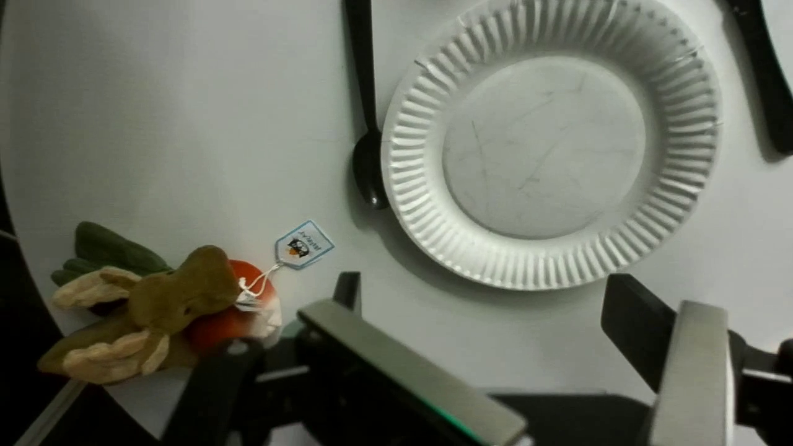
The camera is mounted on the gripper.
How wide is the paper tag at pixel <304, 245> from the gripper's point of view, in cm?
3.5 cm

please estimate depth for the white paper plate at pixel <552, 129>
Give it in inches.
12.4 in

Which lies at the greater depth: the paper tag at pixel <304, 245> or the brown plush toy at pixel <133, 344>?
the paper tag

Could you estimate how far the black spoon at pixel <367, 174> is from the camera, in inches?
13.2 in

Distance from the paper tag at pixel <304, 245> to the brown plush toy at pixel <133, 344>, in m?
0.143 m

